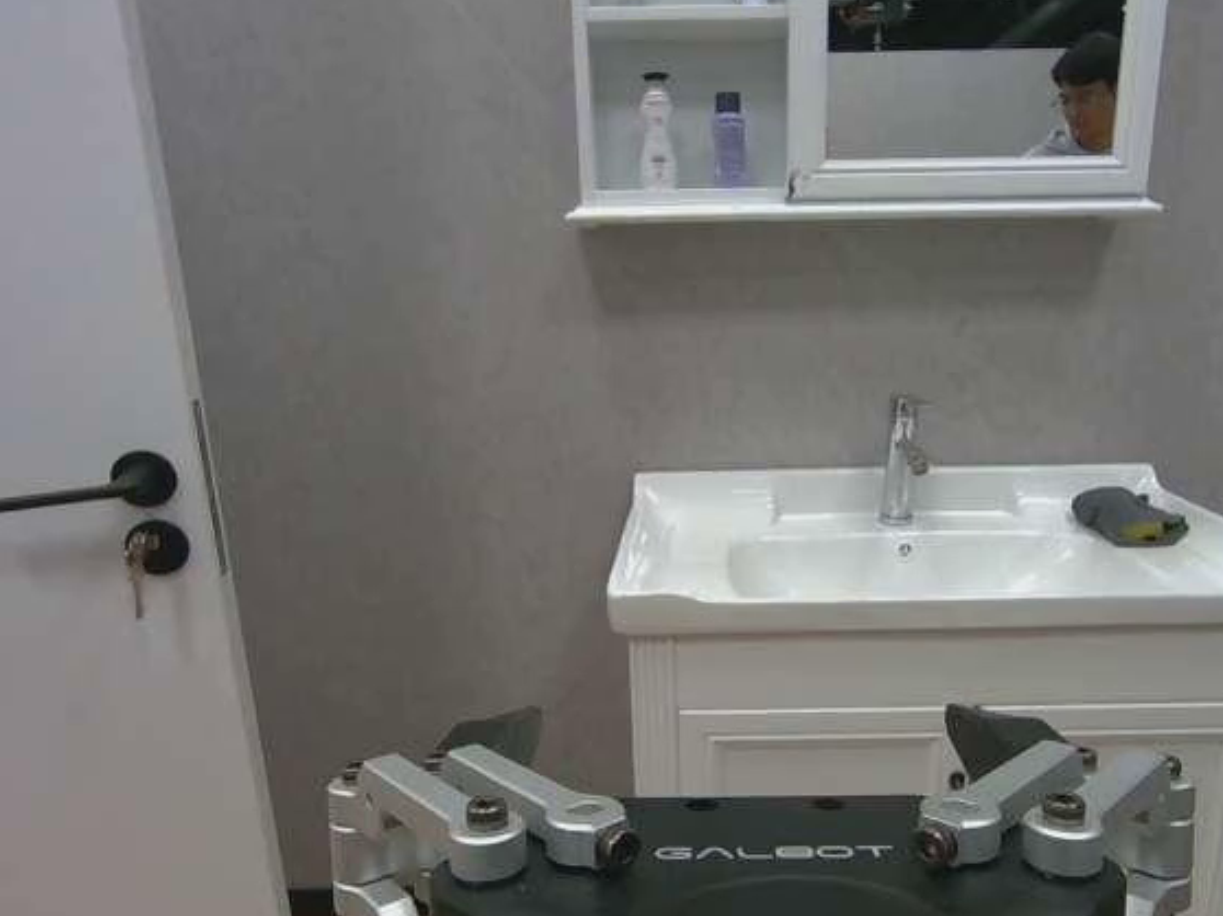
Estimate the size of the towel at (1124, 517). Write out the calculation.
Real span ≈ 15.3 cm
Opposite edges: (1079, 493), (1173, 543)
Apparent span = √((1173 - 1079)² + (543 - 493)²) = 106 px
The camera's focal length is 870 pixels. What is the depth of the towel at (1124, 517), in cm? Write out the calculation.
Distance = focal length × real span / apparent span = 870 × 15.3 / 106 = 125.6 cm
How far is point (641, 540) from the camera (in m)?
1.138
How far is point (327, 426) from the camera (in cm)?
134.7
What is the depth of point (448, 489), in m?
1.374
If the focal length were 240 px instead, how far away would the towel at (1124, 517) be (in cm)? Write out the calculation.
Distance = focal length × real span / apparent span = 240 × 15.3 / 106 = 34.6 cm
